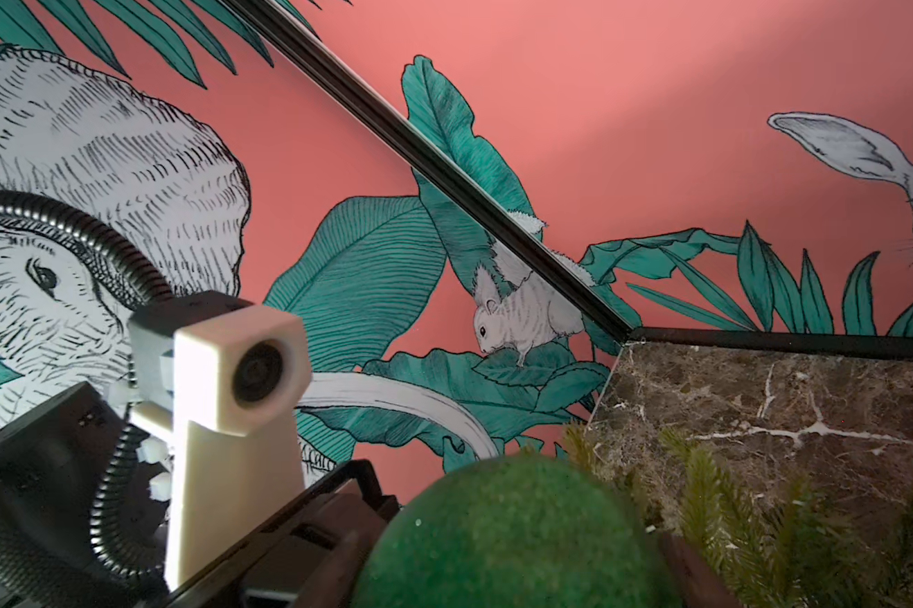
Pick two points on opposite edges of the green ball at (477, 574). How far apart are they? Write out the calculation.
Physical span: about 5.0 cm
Edge pixels: (361, 574), (668, 574)
Apparent span = 668 - 361 = 307 px
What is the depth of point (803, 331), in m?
0.592
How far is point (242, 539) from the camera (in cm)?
15.4
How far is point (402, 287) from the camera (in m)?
0.719
